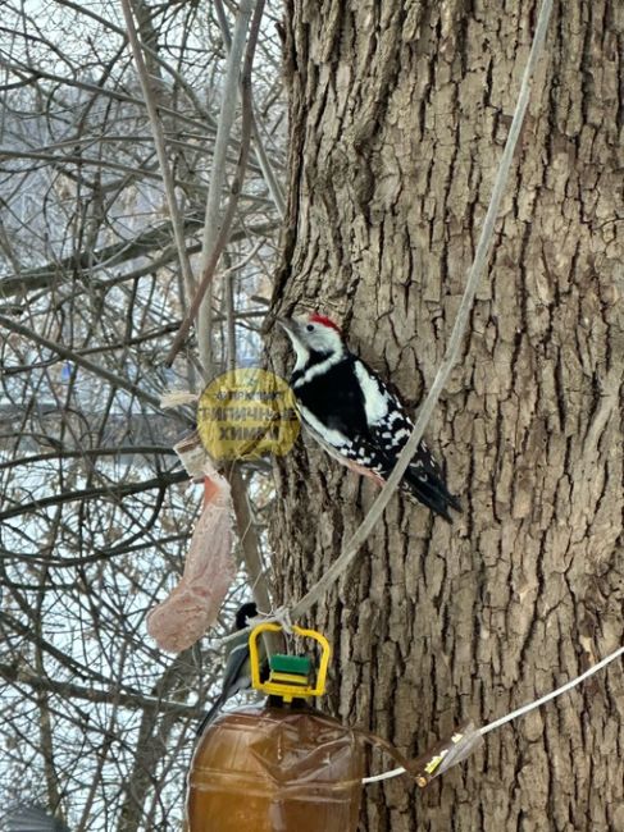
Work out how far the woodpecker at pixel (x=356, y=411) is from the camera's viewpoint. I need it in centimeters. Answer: 142.3 cm
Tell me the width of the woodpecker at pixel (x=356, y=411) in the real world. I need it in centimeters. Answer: 8.0 cm
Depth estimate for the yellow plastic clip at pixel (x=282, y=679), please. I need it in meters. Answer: 1.276 m
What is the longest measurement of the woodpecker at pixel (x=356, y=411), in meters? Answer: 0.229 m
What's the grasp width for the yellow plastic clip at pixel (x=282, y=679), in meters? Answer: 0.066 m
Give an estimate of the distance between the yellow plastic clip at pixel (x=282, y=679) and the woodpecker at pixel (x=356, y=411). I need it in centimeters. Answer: 26.5 cm
